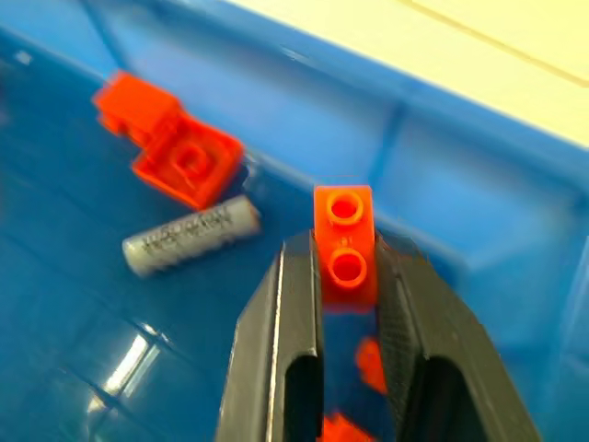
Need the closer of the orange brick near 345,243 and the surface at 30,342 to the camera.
the orange brick near 345,243
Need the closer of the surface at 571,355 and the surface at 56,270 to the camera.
the surface at 571,355
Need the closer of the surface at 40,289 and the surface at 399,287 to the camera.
the surface at 399,287
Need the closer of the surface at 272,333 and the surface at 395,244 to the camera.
the surface at 272,333
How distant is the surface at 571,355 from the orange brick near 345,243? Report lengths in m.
0.056 meters
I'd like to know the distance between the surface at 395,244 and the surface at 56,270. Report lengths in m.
0.131 meters
